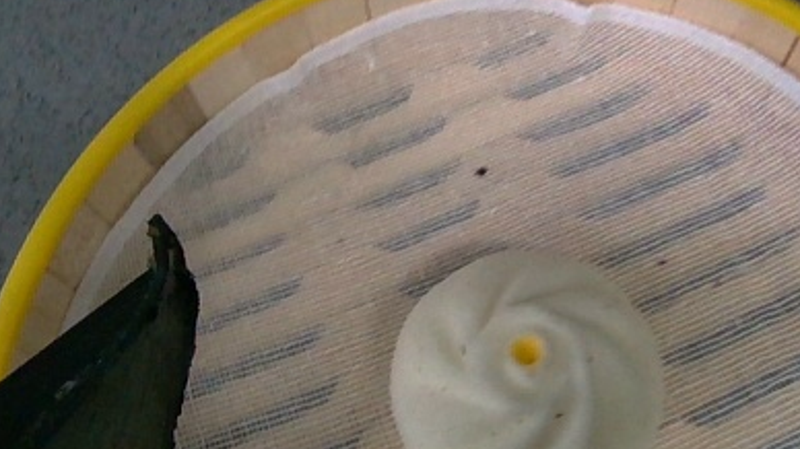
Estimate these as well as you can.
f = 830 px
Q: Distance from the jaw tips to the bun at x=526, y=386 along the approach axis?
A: 33 mm.
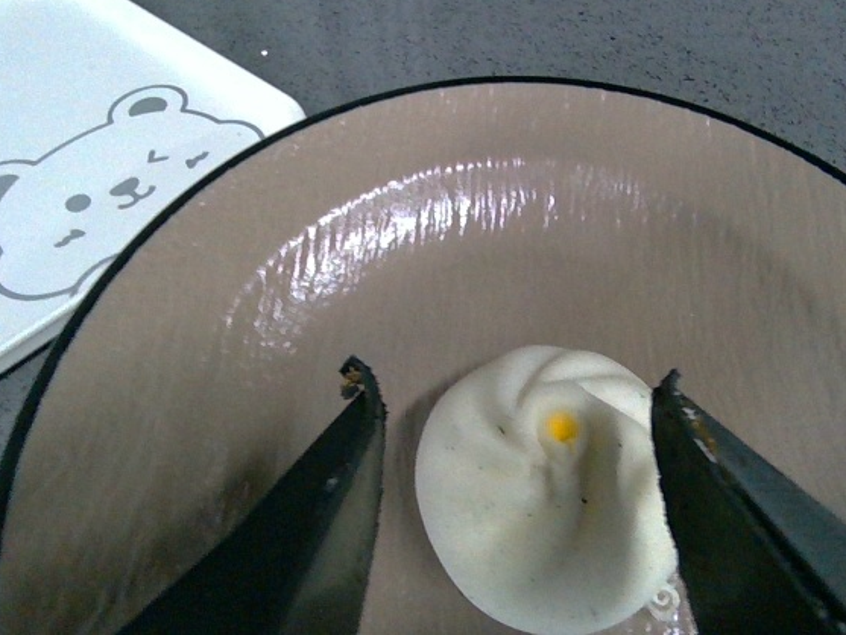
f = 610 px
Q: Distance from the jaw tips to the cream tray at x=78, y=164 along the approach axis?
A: 172 mm.
